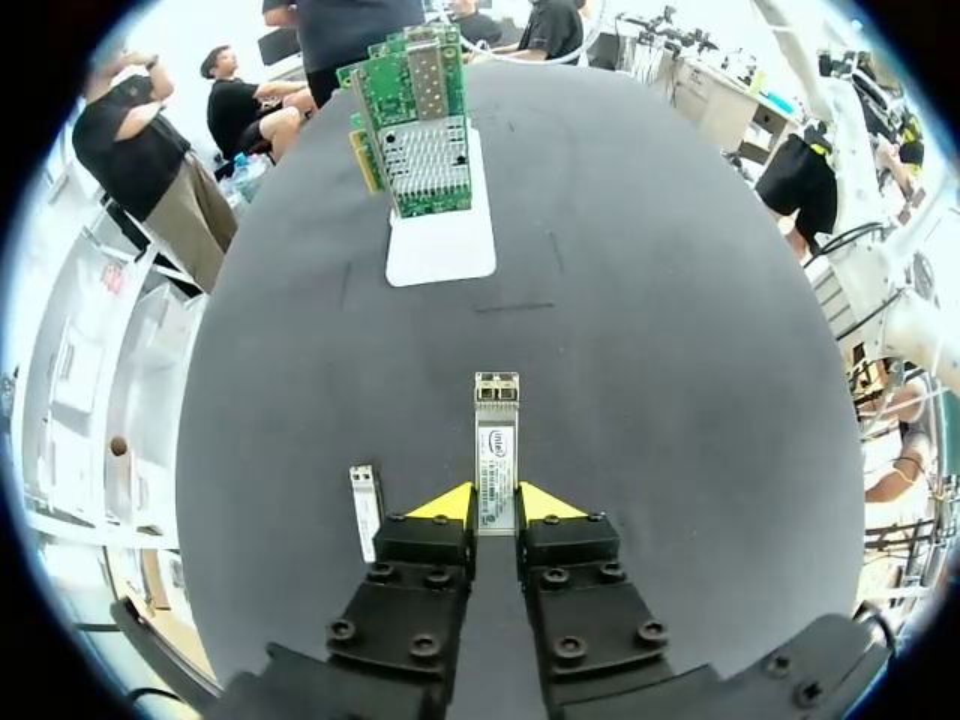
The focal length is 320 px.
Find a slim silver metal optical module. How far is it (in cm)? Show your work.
Pixel: (495, 389)
Edge pixels: (476, 453), (516, 453)
Size in the image = 516 - 476 = 40 px
Physical size ≈ 1.4 cm
Distance = focal length · physical size / size in the image = 320 · 1.4 / 40 = 11.2 cm
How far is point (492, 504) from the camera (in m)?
0.10
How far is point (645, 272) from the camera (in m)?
0.22
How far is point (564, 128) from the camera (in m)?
0.31
